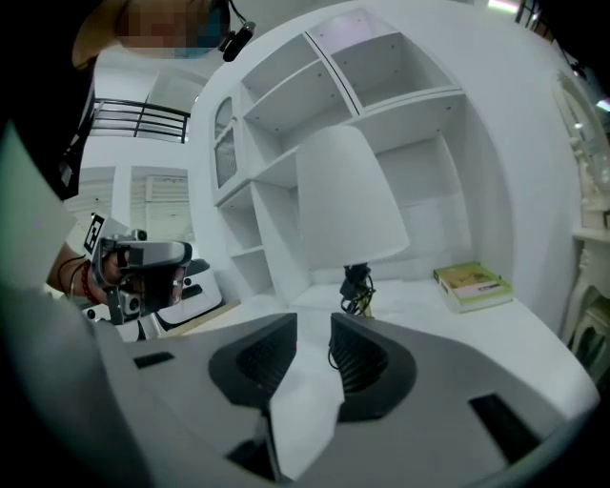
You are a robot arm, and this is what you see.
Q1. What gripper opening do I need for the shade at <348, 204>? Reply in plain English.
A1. Looks like 11.3 centimeters.

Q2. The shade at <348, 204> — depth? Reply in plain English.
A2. I'd say 14.6 centimeters.

